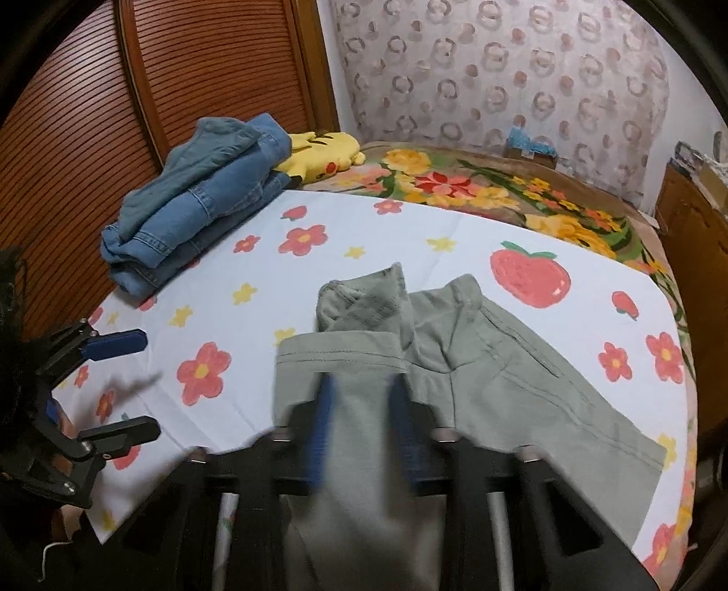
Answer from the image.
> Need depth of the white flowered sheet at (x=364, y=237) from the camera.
Around 30.2 cm
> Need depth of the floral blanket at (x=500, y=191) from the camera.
Around 79.3 cm
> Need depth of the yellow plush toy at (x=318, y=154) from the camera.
Around 91.6 cm
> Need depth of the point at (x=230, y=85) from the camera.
Around 68.8 cm
